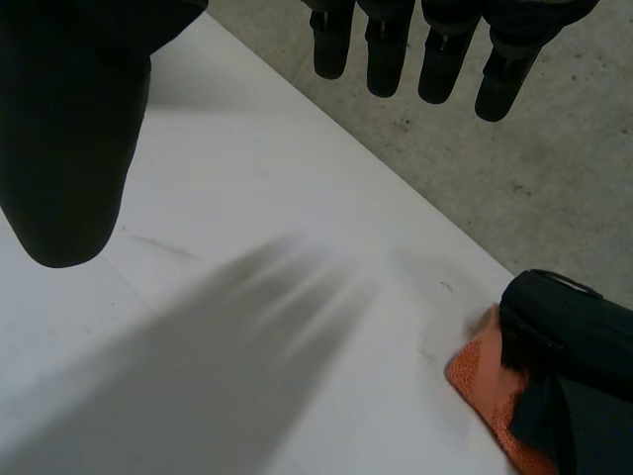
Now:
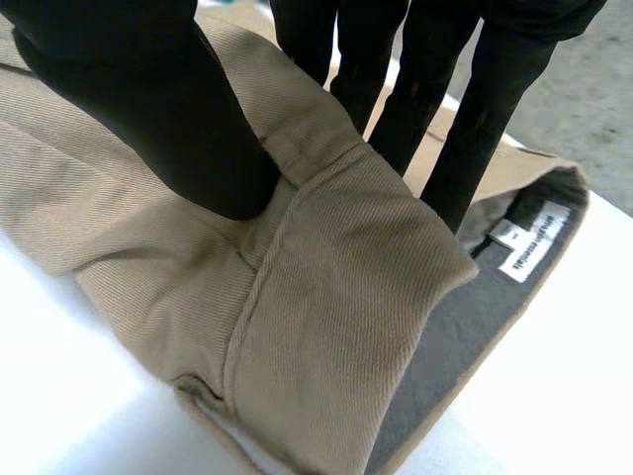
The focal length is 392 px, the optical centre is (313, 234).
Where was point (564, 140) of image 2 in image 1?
[374, 127]
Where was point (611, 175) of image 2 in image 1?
[408, 159]
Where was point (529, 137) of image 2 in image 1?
[350, 123]
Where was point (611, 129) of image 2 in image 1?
[407, 120]
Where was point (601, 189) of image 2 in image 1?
[401, 171]
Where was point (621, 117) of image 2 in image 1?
[413, 111]
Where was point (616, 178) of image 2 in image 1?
[411, 162]
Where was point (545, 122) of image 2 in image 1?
[360, 110]
